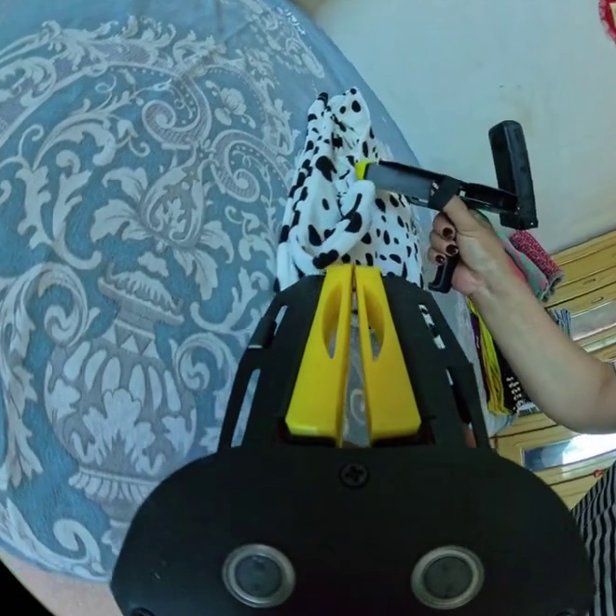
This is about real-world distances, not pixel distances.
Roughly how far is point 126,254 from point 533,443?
8.904 ft

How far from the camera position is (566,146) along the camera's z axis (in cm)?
84.9

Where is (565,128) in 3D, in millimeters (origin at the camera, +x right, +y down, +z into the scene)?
(1424, -991, 751)

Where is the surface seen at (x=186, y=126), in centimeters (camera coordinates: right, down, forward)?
(-13.3, -17.9, 21.6)

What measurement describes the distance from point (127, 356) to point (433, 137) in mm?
1496

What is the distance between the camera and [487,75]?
68.0 cm

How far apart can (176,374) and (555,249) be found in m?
2.958

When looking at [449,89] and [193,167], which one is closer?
[193,167]

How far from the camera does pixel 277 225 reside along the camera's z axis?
0.944 ft

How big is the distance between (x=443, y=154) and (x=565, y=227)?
1516mm

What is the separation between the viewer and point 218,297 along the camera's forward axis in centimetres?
21.3

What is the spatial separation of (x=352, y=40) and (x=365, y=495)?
1.280 meters

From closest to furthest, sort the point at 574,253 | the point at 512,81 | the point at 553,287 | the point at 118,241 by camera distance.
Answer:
the point at 118,241 < the point at 512,81 < the point at 553,287 < the point at 574,253

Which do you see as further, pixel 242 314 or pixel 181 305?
pixel 242 314

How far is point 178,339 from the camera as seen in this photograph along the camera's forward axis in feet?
0.584

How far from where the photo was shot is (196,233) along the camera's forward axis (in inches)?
8.25

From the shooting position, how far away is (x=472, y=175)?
1237mm

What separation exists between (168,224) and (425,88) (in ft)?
4.201

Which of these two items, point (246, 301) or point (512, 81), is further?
point (512, 81)

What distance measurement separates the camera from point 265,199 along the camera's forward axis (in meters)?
0.283

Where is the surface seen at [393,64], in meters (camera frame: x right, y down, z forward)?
(0.324, -1.025, 0.756)

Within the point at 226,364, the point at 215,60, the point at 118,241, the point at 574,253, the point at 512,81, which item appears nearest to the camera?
the point at 118,241

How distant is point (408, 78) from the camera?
80.2 cm
